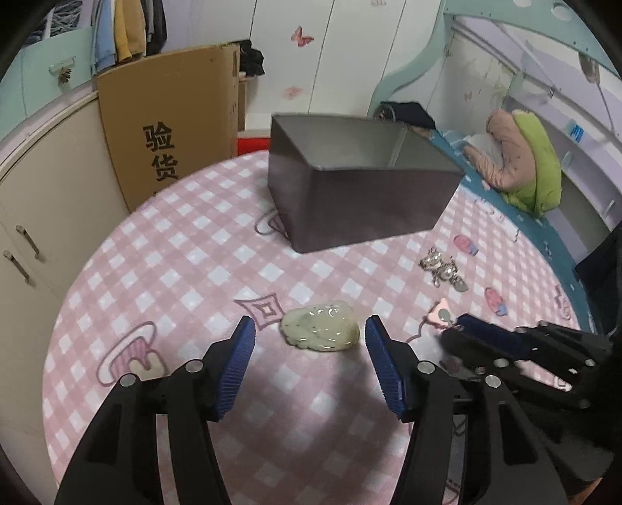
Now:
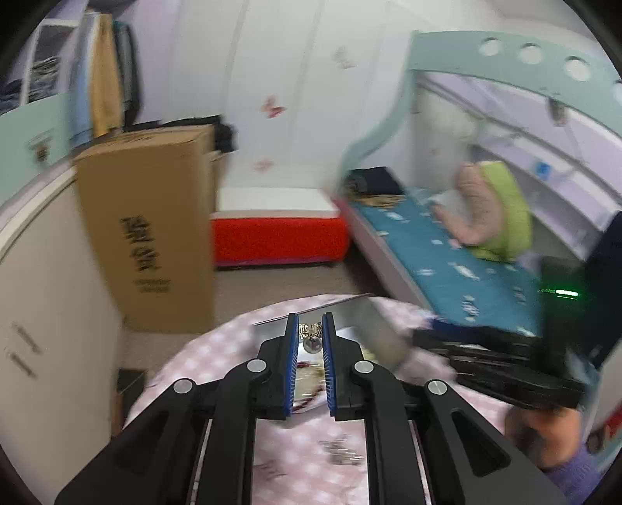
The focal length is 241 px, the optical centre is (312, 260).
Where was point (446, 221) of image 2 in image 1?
[477, 162]
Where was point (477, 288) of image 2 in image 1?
hidden
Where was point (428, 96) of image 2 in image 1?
[462, 41]
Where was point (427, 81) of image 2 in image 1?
[461, 27]
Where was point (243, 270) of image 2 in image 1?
hidden
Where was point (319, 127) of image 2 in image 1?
[349, 58]
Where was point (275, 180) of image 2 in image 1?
[303, 106]
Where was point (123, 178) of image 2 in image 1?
[148, 85]
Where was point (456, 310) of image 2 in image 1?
hidden
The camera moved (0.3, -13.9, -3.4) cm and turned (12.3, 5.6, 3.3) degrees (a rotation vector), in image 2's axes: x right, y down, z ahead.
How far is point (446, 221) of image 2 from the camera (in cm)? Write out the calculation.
In image 1: (477, 162)
Lens distortion: too large to triangulate
Depth ~ 137.7 cm
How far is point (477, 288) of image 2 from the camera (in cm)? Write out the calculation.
In image 1: hidden, so can't triangulate
Depth ~ 95.6 cm
